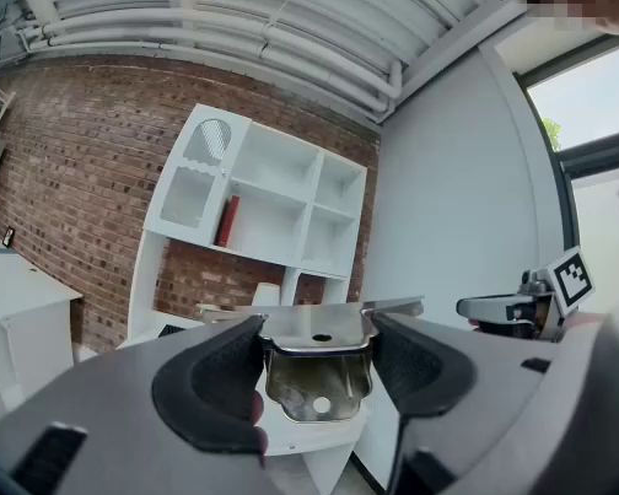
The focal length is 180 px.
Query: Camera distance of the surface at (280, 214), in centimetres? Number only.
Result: 107.8
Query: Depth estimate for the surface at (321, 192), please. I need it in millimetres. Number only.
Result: 1163
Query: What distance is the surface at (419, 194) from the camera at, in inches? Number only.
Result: 39.6
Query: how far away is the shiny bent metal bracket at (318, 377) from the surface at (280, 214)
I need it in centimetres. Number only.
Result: 105.1
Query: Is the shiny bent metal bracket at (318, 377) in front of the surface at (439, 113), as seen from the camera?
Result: yes
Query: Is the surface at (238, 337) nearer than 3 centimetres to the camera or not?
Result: no
